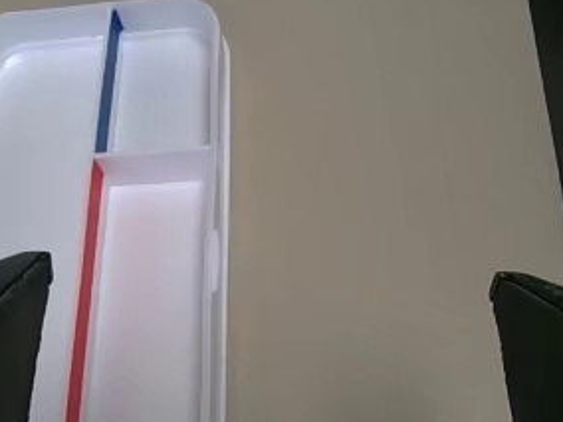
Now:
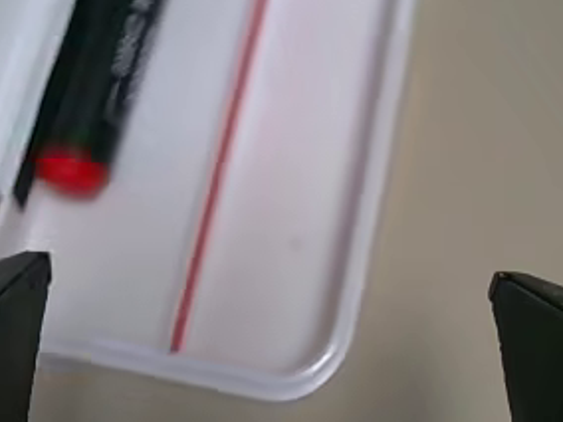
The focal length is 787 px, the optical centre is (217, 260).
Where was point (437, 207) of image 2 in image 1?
out of view
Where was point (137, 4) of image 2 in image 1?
out of view
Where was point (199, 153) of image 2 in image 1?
out of view
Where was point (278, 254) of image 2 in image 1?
out of view
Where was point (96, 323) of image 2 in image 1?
out of view
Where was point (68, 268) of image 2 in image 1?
out of view
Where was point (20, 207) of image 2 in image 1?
out of view
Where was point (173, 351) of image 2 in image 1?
out of view
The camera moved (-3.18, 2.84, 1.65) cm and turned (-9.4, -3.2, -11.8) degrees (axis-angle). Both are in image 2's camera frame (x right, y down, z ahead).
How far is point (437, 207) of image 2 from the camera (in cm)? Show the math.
Match in image 1: out of view, so can't triangulate
Estimated depth: about 19.0 cm
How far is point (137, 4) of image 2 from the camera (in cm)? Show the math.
Match in image 1: out of view, so can't triangulate
Estimated depth: about 20.3 cm
